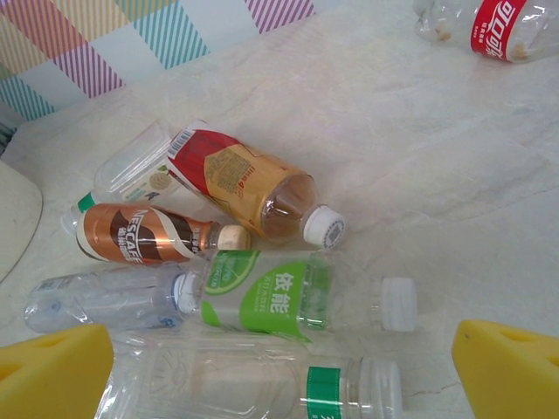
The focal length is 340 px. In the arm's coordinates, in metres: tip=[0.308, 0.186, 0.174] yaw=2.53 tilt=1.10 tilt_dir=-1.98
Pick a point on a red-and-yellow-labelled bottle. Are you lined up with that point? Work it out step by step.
Red-and-yellow-labelled bottle: pixel (240, 183)
Where the gripper would land, going straight down: (361, 389)
Offset right in the picture ≈ -0.070 m
Offset up in the picture ≈ 0.147 m
Picture right, in the arm's axes = (cos(yaw), sin(yaw)) = (cos(2.53), sin(2.53)) = (-0.819, 0.574)
Picture up, in the arm's axes = (-sin(yaw), cos(yaw)) = (-0.574, -0.819)
Move = offset right × picture right + offset up × picture up = -0.070 × (-0.819, 0.574) + 0.147 × (-0.574, -0.819) = (-0.027, -0.161) m
Target = tip + move = (0.308, 0.186) + (-0.027, -0.161) = (0.281, 0.025) m
Distance to move = √((-0.027)² + (-0.161)²) = 0.163 m
Lined up (within 0.02 m)? 0.163 ≥ 0.02, so no
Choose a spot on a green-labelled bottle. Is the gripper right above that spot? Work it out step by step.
Green-labelled bottle: pixel (266, 292)
Where the gripper would land, going straight down: (361, 389)
Offset right in the picture ≈ -0.051 m
Offset up in the picture ≈ 0.057 m
Picture right, in the arm's axes = (cos(yaw), sin(yaw)) = (cos(2.53), sin(2.53)) = (-0.819, 0.574)
Picture up, in the arm's axes = (-sin(yaw), cos(yaw)) = (-0.574, -0.819)
Move = offset right × picture right + offset up × picture up = -0.051 × (-0.819, 0.574) + 0.057 × (-0.574, -0.819) = (0.009, -0.076) m
Target = tip + move = (0.308, 0.186) + (0.009, -0.076) = (0.317, 0.110) m
Distance to move = √(0.009² + (-0.076)²) = 0.077 m
Lined up (within 0.02 m)? 0.077 ≥ 0.02, so no
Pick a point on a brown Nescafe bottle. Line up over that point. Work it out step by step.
Brown Nescafe bottle: pixel (144, 234)
Where the gripper would land, going straight down: (361, 389)
Offset right in the picture ≈ -0.170 m
Offset up in the picture ≈ 0.130 m
Picture right, in the arm's axes = (cos(yaw), sin(yaw)) = (cos(2.53), sin(2.53)) = (-0.819, 0.574)
Picture up, in the arm's axes = (-sin(yaw), cos(yaw)) = (-0.574, -0.819)
Move = offset right × picture right + offset up × picture up = -0.170 × (-0.819, 0.574) + 0.130 × (-0.574, -0.819) = (0.065, -0.204) m
Target = tip + move = (0.308, 0.186) + (0.065, -0.204) = (0.373, -0.018) m
Distance to move = √(0.065² + (-0.204)²) = 0.214 m
Already lined up (within 0.02 m)? 0.214 ≥ 0.02, so no
